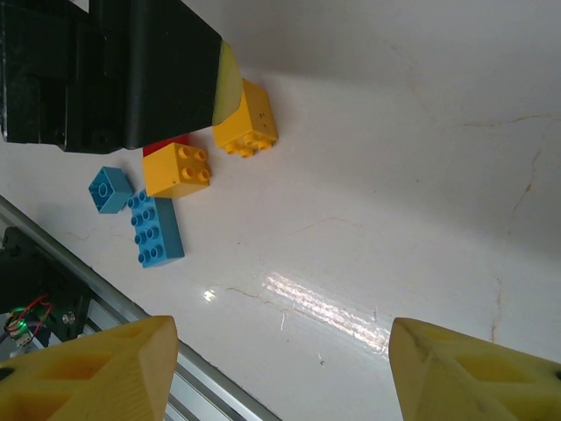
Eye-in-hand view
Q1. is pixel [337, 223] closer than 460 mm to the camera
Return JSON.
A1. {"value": true}

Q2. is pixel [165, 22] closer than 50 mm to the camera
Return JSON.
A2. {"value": false}

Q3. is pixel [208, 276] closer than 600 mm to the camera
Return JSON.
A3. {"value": true}

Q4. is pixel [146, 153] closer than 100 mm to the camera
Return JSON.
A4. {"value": false}

